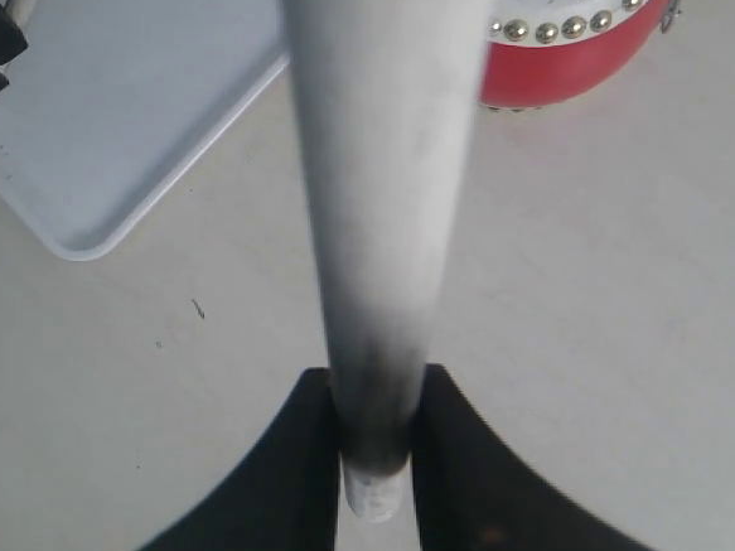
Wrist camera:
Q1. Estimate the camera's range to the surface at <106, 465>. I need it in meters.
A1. 0.377 meters

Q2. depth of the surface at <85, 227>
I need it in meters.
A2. 0.389 meters

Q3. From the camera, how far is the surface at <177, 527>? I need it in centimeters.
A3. 7.2 centimeters

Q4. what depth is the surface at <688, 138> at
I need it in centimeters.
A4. 34.2 centimeters

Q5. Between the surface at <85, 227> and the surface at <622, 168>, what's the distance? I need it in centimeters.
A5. 32.2 centimeters

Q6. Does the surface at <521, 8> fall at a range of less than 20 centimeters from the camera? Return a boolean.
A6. false

